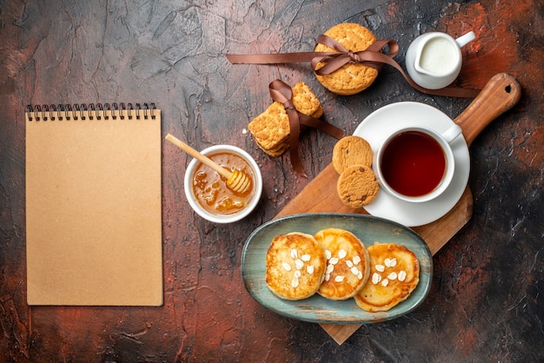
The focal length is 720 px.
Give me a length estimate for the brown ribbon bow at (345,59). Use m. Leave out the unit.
0.281
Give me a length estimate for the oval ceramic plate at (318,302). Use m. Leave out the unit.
0.208
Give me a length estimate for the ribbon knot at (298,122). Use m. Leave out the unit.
0.113
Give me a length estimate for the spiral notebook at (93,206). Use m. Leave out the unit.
0.237
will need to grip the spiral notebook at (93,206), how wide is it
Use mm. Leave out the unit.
157
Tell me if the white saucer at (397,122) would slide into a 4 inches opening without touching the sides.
no
